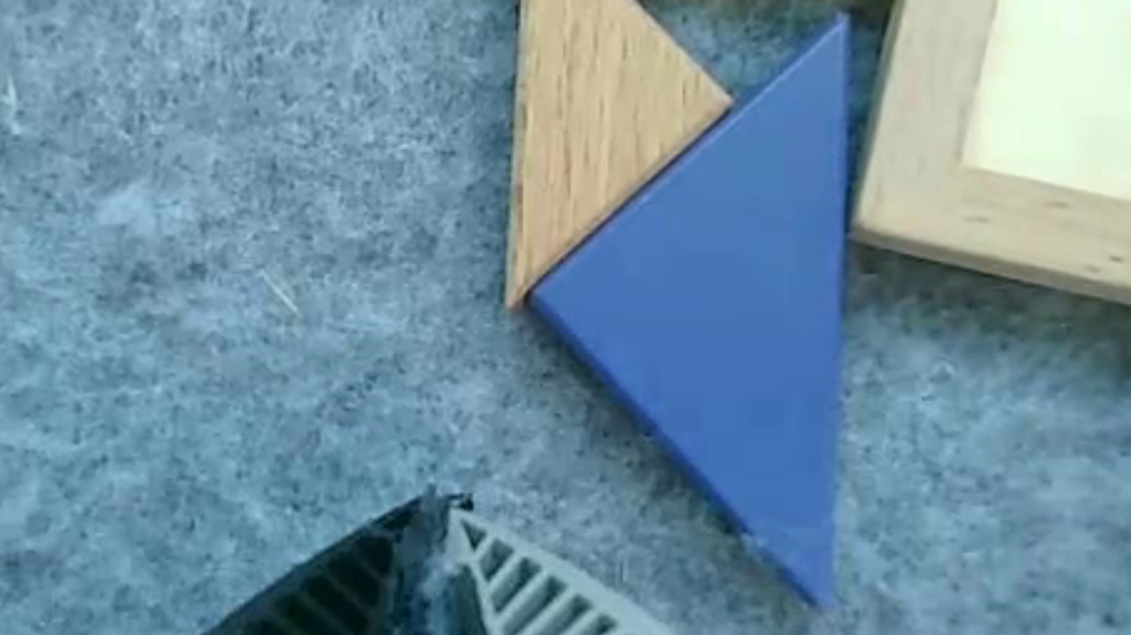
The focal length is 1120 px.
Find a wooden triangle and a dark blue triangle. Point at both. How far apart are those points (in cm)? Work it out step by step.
Wooden triangle: pixel (611, 98), depth ≈ 12.7 cm
Dark blue triangle: pixel (698, 302), depth ≈ 12.4 cm
Gap in the image plane ≈ 2.5 cm
Depth gap = 12.7 - 12.4 = 0.3 cm
Distance = √(gap in the image plane² + depth gap²) = √(2.5² + 0.3²) = 2.5 cm
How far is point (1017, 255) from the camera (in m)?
0.12
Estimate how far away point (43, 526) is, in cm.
13.8
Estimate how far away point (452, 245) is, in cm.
13.6
